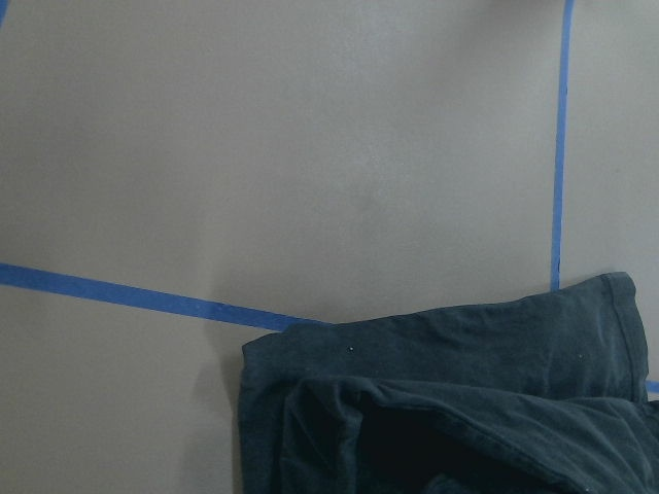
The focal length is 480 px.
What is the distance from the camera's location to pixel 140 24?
0.880ft

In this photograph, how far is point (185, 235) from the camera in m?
0.263

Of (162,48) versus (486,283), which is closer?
(162,48)

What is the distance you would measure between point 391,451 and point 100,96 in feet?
0.821

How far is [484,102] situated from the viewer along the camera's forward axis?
1.217 feet

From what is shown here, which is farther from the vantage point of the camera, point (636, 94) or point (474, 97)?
point (636, 94)

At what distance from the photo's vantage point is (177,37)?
0.905 ft

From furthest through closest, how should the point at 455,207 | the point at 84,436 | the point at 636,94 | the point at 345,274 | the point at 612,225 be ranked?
1. the point at 636,94
2. the point at 612,225
3. the point at 455,207
4. the point at 345,274
5. the point at 84,436

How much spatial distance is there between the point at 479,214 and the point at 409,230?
2.53 inches

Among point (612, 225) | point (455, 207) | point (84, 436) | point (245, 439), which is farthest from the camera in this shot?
point (612, 225)

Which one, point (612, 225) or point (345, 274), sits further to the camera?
point (612, 225)

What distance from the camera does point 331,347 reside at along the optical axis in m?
0.281

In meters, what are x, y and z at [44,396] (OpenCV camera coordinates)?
(-0.135, 0.070, 0.226)

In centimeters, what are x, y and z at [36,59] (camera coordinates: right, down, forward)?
(-15.0, -9.8, 24.3)

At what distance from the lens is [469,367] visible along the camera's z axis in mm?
317

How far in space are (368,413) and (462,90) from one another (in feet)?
0.810

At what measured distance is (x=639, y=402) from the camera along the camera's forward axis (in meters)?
0.379

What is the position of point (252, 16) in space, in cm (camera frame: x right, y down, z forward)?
(-4.8, -14.5, 29.8)

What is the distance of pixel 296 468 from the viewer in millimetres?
254

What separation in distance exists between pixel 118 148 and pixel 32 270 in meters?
0.075

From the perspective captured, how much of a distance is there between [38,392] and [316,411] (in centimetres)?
13.6

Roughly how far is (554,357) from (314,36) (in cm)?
28.2

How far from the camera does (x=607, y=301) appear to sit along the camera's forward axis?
386mm
